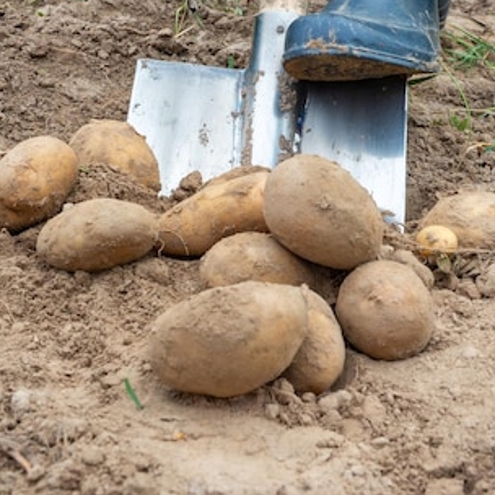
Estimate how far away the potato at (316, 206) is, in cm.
49.0
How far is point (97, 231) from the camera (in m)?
0.528
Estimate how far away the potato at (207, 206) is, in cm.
54.2
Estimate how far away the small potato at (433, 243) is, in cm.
55.9
